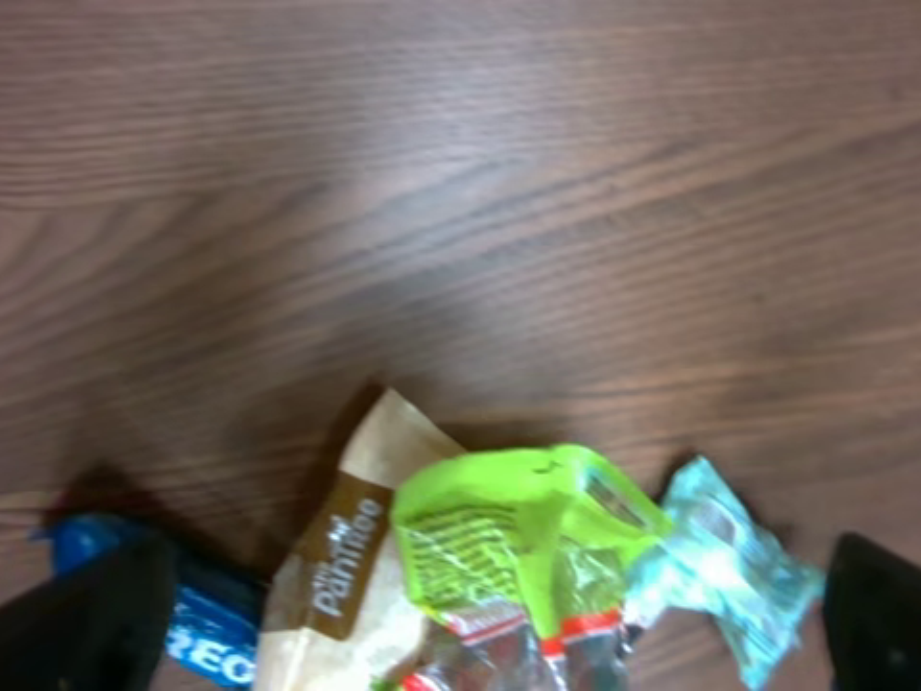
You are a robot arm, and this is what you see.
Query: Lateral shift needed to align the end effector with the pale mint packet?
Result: right 121 millimeters
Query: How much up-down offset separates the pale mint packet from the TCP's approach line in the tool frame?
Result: down 174 millimeters
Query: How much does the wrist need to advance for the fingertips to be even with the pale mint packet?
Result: roughly 169 millimeters
